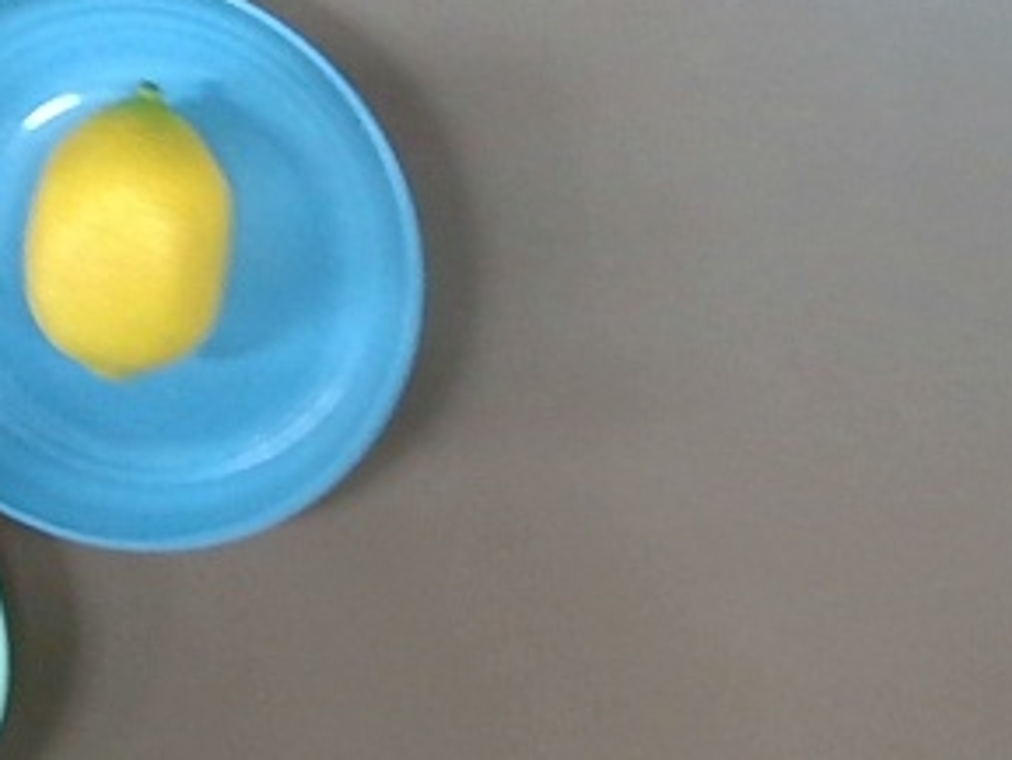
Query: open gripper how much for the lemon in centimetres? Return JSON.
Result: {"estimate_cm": 6.1}
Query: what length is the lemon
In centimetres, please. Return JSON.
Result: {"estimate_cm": 8.7}
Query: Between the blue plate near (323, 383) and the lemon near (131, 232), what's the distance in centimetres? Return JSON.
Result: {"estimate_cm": 8.8}
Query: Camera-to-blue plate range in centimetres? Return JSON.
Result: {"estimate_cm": 45.7}
